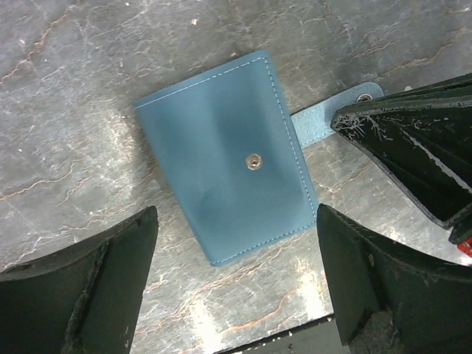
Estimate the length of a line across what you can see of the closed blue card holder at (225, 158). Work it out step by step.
Physical span ≈ 10.7 cm
Edge pixels: (240, 57), (312, 227)
Apparent span = √((312 − 240)² + (227 − 57)²) = 185 px
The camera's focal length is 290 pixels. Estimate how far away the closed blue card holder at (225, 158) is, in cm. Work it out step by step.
Distance = focal length × physical span ÷ apparent span = 290 × 10.7 ÷ 185 = 16.8 cm
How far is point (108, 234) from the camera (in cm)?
10.5
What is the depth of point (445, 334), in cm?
6.0
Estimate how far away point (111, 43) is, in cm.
14.8
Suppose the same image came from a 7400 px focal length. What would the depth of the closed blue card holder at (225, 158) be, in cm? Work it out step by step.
Distance = focal length × physical span ÷ apparent span = 7400 × 10.7 ÷ 185 = 428.0 cm
